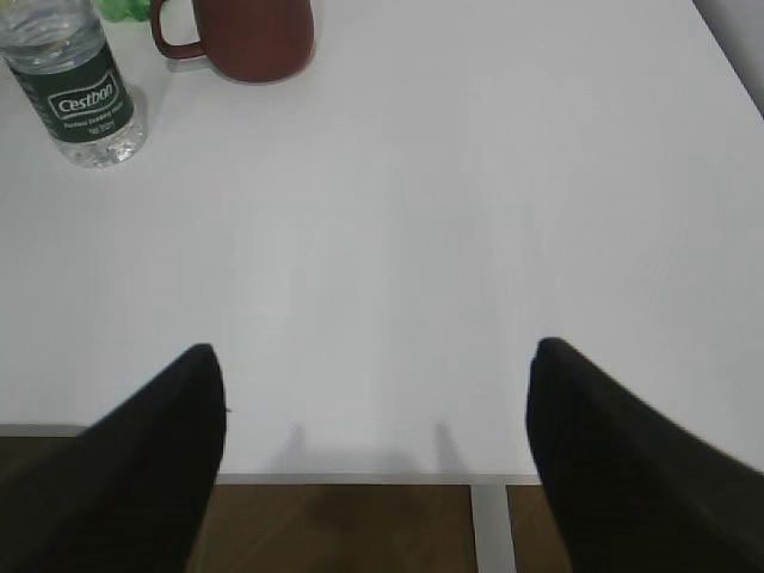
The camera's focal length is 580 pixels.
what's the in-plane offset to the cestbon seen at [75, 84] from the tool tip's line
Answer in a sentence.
To point right at the cestbon seen at [75, 84], I need to shift 7.0 inches left and 1.0 inches up.
